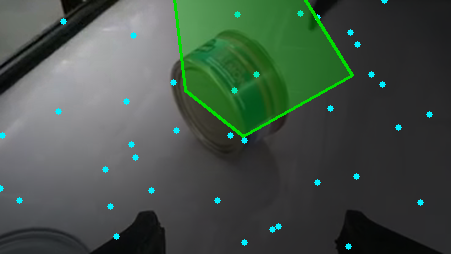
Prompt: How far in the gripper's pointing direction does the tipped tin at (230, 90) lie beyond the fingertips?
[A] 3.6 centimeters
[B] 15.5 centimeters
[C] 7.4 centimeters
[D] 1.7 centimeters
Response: [B] 15.5 centimeters

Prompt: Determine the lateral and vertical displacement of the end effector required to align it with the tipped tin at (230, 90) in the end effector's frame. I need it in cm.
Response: left by 0.0 centimeters, up by 1.4 centimeters

